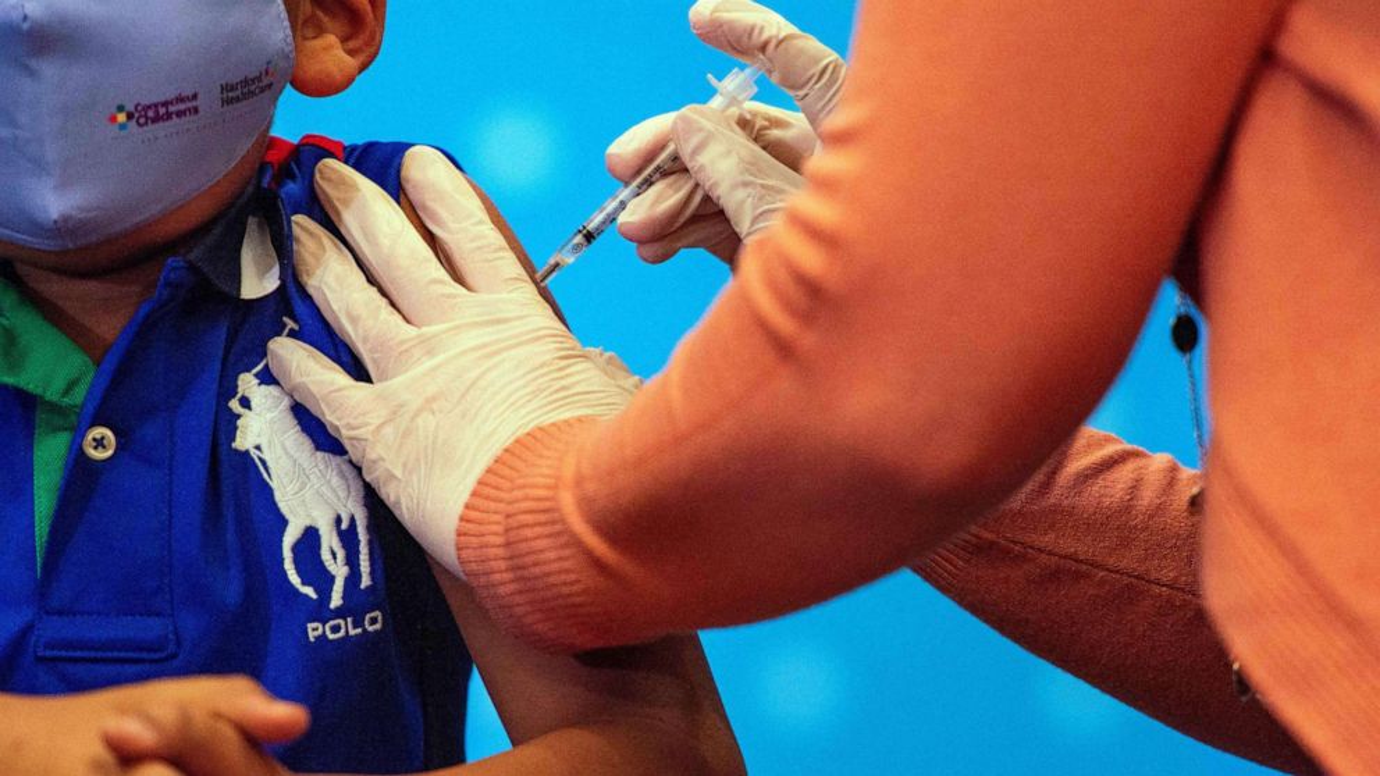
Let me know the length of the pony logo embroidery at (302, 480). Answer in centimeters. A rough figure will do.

9

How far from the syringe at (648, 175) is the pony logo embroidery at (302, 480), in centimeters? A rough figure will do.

20

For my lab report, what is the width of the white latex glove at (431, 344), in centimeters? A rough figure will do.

10

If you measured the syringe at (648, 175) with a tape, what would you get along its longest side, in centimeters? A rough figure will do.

12

